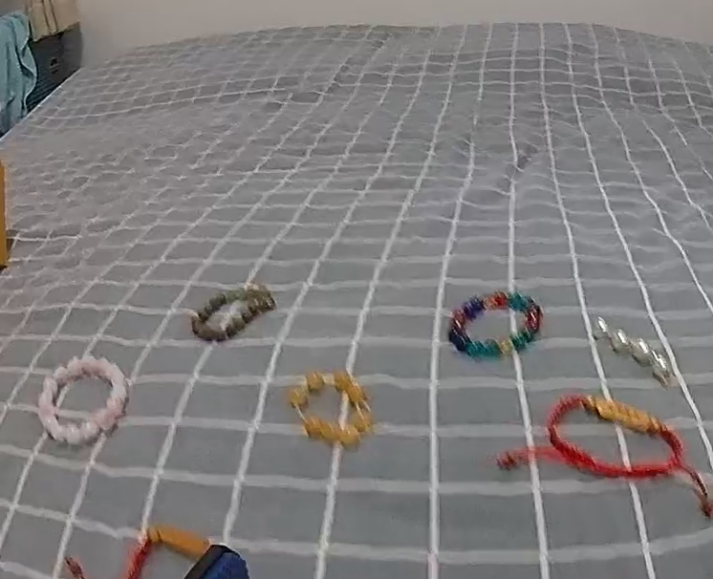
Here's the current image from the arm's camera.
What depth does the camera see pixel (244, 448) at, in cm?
32.9 centimeters
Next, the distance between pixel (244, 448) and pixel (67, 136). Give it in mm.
878 millimeters
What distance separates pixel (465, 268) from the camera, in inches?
18.9 inches
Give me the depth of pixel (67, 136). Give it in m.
0.964 meters
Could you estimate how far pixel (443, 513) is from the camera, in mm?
269 millimeters
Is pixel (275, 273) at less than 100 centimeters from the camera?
yes
